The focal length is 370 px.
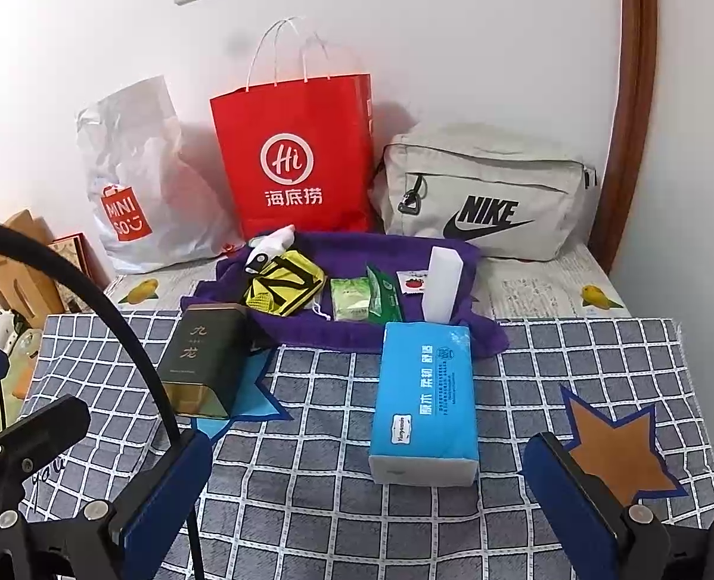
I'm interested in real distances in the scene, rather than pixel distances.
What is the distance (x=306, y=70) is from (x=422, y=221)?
1.137 feet

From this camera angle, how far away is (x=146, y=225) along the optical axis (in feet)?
1.695

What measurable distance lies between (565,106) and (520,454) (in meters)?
0.622

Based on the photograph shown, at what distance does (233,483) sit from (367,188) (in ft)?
1.506

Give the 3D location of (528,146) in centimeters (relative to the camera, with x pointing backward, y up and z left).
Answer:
(-52.4, 24.3, -27.6)

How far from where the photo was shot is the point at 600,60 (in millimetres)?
481

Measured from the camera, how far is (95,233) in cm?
78.4

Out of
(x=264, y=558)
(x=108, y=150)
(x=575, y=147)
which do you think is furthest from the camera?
(x=575, y=147)

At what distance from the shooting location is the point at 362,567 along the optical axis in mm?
231

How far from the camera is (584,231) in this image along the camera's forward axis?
2.291 ft

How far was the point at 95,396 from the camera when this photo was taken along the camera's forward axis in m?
0.382

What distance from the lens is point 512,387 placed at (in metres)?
0.361

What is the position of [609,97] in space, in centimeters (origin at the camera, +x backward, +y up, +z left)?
(-52.2, 39.7, -48.4)

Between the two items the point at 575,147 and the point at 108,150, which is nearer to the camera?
the point at 108,150

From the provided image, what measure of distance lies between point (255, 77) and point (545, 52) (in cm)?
52.4

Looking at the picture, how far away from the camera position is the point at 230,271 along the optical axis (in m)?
0.513

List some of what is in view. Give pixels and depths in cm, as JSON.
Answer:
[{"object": "purple towel", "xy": [361, 330], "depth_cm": 40.2}, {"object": "blue tissue pack", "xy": [424, 399], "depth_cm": 29.3}]

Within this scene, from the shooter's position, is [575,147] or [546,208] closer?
[546,208]
